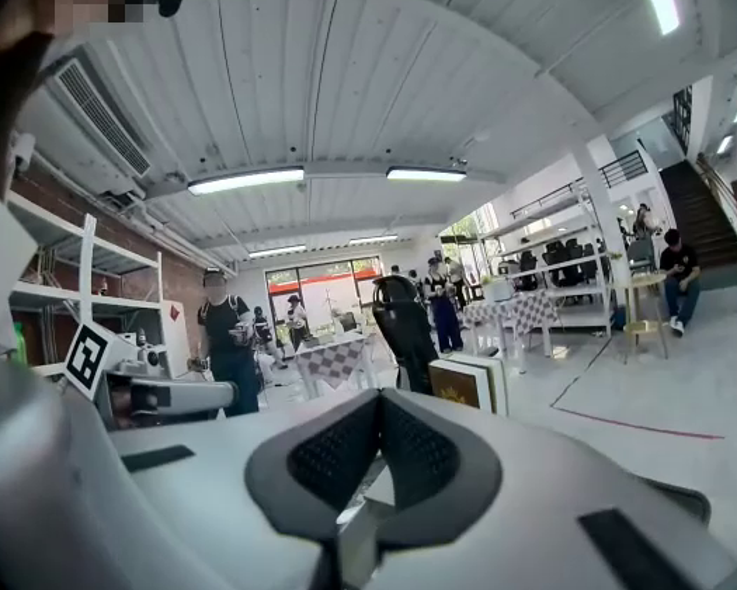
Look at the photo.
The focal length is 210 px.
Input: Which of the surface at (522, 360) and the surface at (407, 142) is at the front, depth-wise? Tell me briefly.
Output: The surface at (522, 360) is nearer the lens.
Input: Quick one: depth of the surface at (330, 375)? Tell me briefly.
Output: 1.66 meters, roughly.
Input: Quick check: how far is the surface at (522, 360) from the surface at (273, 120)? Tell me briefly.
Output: It comes to 3.39 meters.
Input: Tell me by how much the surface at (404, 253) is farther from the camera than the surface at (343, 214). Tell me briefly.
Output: Depth difference is 0.70 meters.
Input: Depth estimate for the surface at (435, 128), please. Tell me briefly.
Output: 1.97 meters or so.
